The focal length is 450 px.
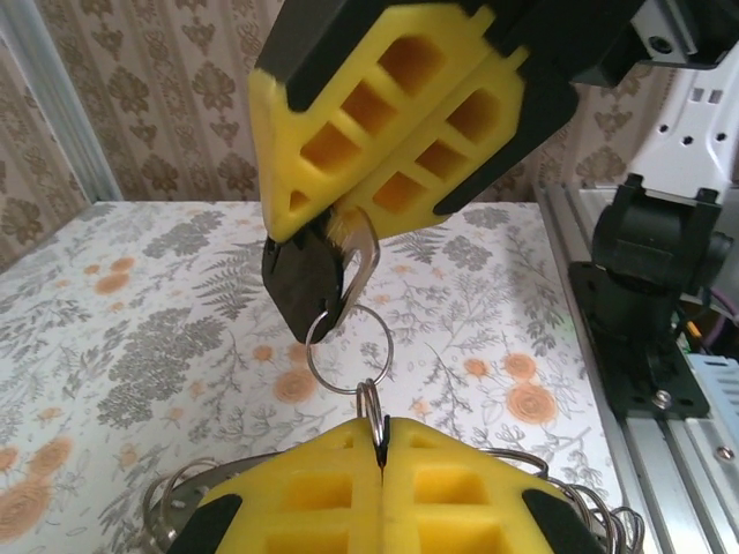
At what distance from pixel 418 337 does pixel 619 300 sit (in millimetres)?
179

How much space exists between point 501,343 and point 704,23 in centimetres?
35.1

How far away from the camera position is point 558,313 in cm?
45.1

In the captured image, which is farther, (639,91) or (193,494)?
(639,91)

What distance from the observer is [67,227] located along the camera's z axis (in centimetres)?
67.8

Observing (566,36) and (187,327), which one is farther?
(187,327)

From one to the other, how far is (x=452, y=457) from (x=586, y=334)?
40.1 cm

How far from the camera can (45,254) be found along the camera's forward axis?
620mm

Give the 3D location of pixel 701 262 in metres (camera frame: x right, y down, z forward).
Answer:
(0.232, -0.011, 0.315)

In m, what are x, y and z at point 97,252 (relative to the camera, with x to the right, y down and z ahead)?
(-0.380, -0.035, 0.615)

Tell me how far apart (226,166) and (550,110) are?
2.348 feet

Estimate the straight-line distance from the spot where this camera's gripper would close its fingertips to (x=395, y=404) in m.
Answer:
0.294

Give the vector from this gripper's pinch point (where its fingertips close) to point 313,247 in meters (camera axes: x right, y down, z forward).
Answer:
(-0.016, -0.042, 0.015)

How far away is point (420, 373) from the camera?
1.325 ft

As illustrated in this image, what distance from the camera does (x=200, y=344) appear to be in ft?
1.490

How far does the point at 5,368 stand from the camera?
446 millimetres

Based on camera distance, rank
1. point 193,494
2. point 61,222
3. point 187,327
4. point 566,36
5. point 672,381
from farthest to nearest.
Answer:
1. point 61,222
2. point 187,327
3. point 672,381
4. point 193,494
5. point 566,36

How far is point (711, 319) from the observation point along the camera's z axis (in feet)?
1.405

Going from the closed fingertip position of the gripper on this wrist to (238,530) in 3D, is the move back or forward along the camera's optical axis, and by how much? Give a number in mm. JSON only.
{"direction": "back", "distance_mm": 38}

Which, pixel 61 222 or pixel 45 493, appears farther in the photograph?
pixel 61 222

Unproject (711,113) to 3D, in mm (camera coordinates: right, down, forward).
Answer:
(229, -111, 301)

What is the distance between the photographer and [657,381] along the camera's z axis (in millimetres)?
364

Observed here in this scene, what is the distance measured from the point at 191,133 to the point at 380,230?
2.302 feet

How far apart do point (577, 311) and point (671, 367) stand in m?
0.099

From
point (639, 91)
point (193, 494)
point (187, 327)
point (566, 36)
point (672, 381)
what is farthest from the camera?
point (639, 91)

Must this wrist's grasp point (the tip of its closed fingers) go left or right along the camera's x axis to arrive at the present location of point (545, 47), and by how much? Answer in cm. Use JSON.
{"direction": "right", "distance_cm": 3.1}

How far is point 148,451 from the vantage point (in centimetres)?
35.9
